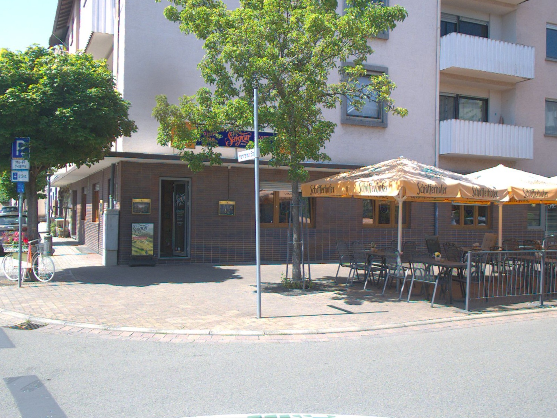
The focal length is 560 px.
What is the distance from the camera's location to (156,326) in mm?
8296

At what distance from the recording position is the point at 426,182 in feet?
33.4

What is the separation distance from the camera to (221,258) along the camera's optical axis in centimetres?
1647

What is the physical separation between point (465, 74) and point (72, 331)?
1676 cm

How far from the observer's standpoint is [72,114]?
11561mm

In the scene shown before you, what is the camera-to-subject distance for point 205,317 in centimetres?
886

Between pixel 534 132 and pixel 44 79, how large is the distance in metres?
17.9

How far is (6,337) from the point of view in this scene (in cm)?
739

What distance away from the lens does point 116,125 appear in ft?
43.8

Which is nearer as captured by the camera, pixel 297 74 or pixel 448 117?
pixel 297 74

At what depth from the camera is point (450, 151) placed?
19343 mm

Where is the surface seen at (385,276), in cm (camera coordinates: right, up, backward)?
(236, -141, -1250)

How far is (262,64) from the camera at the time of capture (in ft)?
31.9

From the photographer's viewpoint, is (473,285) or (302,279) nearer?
(473,285)

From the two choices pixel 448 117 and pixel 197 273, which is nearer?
pixel 197 273

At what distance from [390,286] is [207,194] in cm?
624

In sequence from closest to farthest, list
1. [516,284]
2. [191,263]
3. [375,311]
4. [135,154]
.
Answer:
[375,311] < [516,284] < [135,154] < [191,263]

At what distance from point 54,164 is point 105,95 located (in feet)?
6.04

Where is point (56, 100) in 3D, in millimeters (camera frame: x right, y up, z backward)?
(-4613, 2142, -11548)

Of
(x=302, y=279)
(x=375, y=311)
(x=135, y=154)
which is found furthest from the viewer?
(x=135, y=154)

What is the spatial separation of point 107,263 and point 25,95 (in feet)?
17.9

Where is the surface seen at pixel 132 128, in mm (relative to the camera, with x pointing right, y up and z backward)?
(-3583, 1879, -13706)

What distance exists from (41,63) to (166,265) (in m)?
5.89
